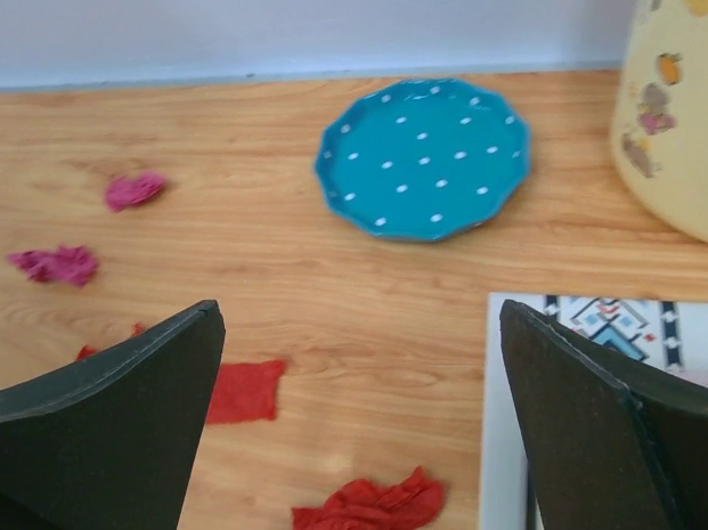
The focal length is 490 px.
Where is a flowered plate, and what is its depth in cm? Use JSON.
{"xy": [422, 159], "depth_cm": 46.1}
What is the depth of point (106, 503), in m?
0.083
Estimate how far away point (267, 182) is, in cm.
49.7
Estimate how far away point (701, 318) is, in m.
0.336
